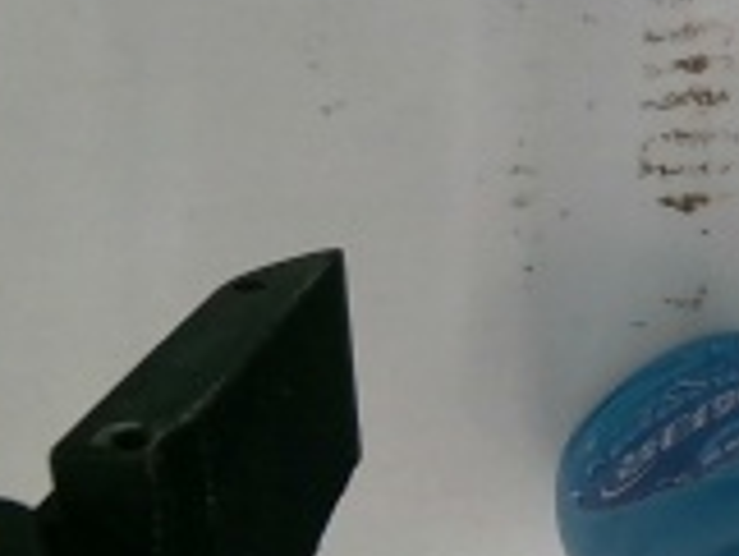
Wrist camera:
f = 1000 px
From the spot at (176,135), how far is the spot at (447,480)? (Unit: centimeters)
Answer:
14.4
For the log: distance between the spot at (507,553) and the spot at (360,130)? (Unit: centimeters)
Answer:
15.1
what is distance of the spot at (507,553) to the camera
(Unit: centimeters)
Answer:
34.3
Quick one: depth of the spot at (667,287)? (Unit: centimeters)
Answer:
32.2
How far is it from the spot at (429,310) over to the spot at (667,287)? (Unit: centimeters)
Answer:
8.0
